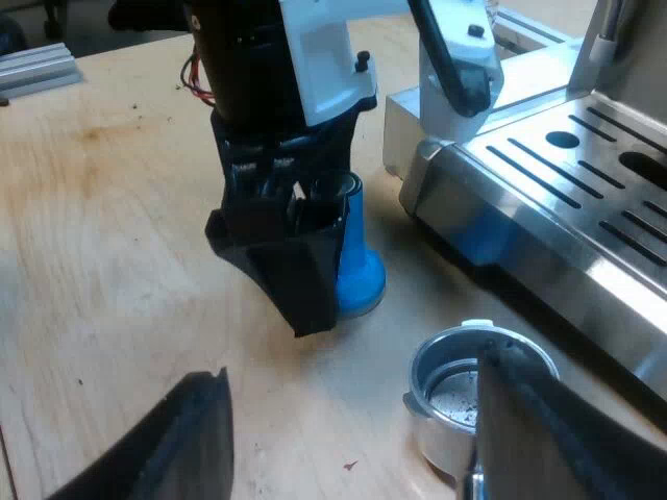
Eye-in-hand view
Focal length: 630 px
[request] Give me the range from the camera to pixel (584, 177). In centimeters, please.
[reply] 33.0
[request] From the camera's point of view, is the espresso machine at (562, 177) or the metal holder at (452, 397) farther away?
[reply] espresso machine
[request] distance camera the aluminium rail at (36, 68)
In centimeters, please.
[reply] 51.9
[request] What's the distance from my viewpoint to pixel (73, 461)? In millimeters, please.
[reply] 272
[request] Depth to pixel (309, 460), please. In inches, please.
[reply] 10.7
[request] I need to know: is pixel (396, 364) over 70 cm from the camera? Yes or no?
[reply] no
